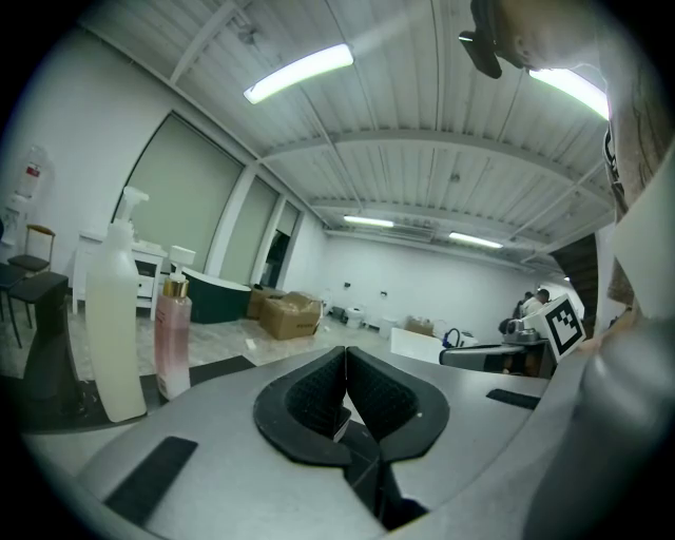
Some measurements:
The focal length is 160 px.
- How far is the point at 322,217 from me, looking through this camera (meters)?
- 4.536 m
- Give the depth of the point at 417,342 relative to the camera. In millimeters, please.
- 1772 mm
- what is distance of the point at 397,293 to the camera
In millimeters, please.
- 4230 mm
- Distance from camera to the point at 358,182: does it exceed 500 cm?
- no
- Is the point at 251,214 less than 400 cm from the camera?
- yes
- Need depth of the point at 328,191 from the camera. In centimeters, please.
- 346.4 cm
